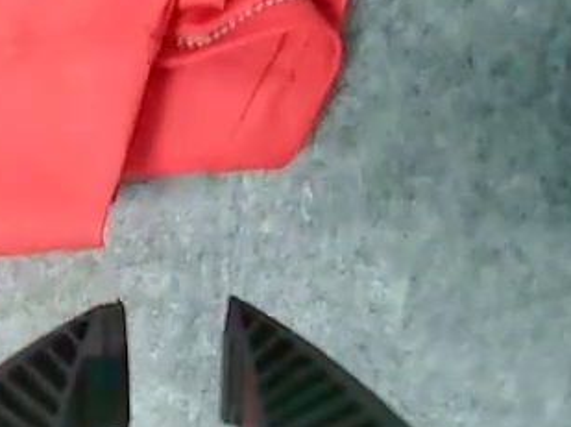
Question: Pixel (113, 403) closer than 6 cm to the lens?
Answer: nope

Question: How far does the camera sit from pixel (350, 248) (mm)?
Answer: It's roughly 222 mm from the lens.

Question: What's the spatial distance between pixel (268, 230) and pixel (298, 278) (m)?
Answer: Just about 0.015 m.

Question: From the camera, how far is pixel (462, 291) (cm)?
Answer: Maybe 22.1 cm.

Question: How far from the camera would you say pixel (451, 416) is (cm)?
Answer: Looks like 22.3 cm.

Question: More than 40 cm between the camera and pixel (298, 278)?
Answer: nope

